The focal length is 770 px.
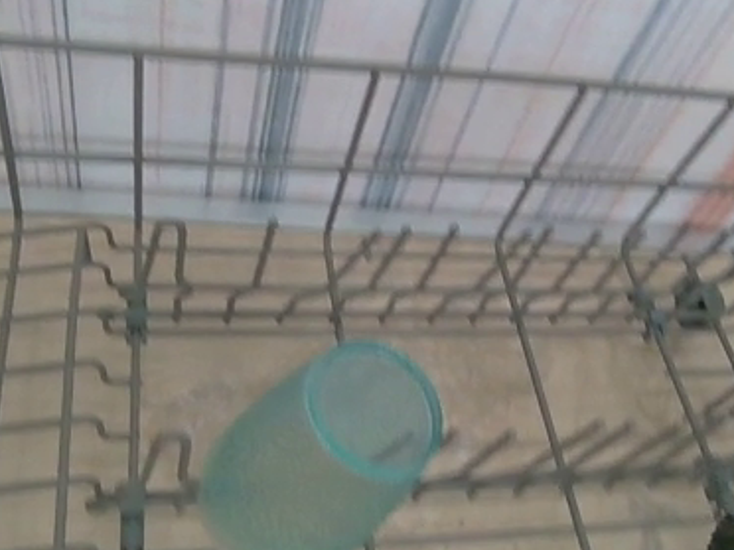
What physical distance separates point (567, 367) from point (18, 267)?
0.341 m

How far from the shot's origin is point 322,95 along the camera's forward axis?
482 millimetres

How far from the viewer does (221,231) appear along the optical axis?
498 mm

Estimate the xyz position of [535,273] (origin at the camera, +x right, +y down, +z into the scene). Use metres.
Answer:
(0.115, -0.001, 0.536)

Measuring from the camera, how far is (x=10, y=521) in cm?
35.5

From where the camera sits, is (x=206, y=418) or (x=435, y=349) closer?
(x=206, y=418)

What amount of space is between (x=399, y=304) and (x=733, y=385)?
0.226 meters

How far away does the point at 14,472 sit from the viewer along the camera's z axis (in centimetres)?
36.9

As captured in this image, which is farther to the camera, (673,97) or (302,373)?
(673,97)

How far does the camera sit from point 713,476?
1.452ft

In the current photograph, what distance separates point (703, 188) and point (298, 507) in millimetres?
353

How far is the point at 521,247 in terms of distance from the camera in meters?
0.548

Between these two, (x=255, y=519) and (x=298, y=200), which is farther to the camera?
(x=298, y=200)

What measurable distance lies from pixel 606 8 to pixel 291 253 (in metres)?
0.238

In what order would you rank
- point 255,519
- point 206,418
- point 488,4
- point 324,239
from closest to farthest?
point 255,519
point 206,418
point 488,4
point 324,239

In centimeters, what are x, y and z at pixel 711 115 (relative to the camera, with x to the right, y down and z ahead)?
(23.2, -10.8, 53.4)

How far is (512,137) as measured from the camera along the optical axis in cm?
52.8

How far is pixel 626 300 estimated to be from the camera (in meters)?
0.539

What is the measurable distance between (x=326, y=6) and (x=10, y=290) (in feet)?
0.778

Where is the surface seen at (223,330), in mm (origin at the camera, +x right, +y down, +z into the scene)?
(-85, 33, 450)

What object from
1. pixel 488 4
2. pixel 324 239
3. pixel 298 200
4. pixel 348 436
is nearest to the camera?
pixel 348 436

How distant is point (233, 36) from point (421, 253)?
0.602 ft

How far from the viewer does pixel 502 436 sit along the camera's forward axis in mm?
449
